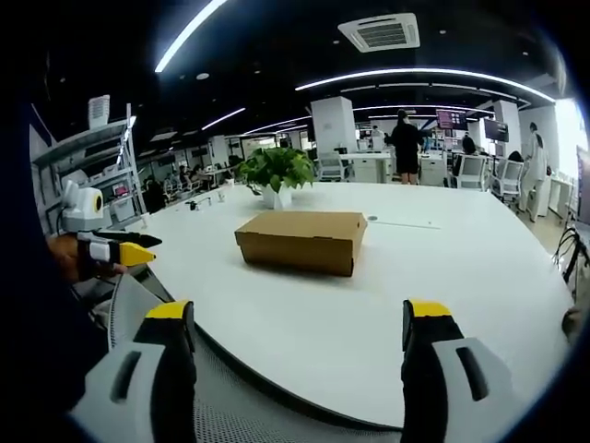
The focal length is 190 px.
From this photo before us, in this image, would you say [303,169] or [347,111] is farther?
[347,111]

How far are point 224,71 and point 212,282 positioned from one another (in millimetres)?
3695

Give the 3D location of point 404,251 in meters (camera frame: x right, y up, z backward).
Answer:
(0.276, -0.085, -0.435)

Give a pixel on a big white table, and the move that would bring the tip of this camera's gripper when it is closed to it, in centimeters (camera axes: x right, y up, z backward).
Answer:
(442, 277), offset (30.1, -7.1, -18.4)

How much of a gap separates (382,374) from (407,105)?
677.7 cm

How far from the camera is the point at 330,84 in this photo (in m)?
4.178

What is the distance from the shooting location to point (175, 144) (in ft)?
17.587

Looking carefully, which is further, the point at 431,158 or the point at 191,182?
the point at 191,182

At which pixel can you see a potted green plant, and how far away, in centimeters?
[275, 173], 82.6 centimeters

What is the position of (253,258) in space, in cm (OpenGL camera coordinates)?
(-11.2, -10.8, -49.7)

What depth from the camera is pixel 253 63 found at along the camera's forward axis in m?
2.548

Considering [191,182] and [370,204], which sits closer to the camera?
[370,204]

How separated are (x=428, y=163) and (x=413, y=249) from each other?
283.9 cm

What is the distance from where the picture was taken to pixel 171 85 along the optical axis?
7.807 feet

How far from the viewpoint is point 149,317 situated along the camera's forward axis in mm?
71

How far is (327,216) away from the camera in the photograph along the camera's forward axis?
492 mm

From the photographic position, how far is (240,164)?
84.9cm

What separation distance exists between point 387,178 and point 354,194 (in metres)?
2.670

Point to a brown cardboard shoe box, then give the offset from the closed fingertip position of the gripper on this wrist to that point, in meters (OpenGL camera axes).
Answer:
[300, 240], offset (0.000, 0.008, -0.281)

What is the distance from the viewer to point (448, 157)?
2.424m
